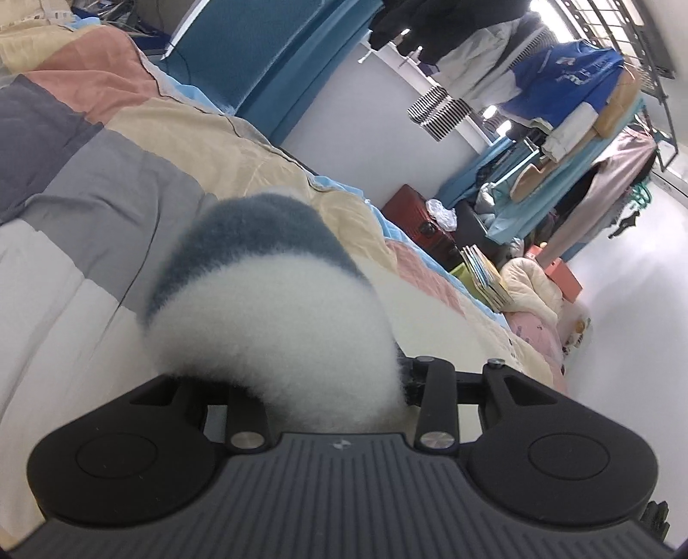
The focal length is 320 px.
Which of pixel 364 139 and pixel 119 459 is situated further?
pixel 364 139

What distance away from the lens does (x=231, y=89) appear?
886 millimetres

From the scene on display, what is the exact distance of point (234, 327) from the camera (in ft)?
0.26

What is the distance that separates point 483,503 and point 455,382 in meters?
0.05

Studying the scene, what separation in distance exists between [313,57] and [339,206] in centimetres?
152.4

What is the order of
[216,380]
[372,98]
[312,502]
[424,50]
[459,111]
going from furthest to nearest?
[372,98] → [459,111] → [424,50] → [216,380] → [312,502]

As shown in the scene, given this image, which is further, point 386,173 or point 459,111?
point 386,173

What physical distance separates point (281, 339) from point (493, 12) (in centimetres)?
111.1

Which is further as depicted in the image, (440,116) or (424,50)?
(440,116)

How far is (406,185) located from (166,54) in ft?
5.17

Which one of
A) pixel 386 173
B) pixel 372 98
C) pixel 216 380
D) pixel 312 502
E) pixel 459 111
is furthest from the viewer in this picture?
pixel 386 173

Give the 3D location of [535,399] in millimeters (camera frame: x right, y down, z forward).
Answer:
(55, 37, 77)

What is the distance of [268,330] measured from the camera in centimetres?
8.0

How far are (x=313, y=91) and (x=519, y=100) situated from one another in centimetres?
108.4

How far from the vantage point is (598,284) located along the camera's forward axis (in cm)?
154.8

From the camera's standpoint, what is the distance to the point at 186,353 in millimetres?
78

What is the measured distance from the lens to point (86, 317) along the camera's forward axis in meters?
0.11

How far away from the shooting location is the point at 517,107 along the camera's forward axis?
41.49 inches

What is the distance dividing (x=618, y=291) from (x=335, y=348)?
2077 millimetres

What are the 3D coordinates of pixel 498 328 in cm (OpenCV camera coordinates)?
(26.1, 9.9, 50.8)

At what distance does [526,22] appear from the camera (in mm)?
962

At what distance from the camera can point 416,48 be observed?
98.0cm

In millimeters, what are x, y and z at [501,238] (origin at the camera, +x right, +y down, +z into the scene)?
(625, -131, 1197)
